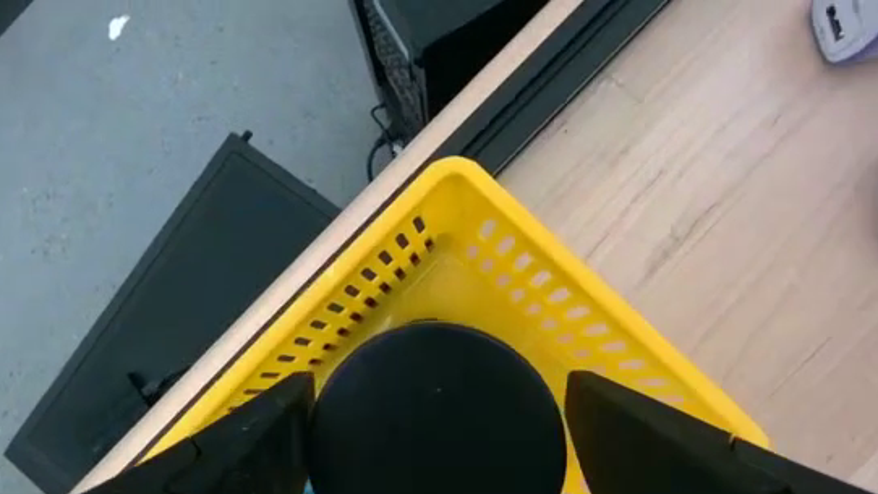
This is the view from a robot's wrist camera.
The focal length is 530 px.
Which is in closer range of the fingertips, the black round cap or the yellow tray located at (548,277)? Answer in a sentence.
Of the black round cap and the yellow tray, the fingers are closer to the black round cap.
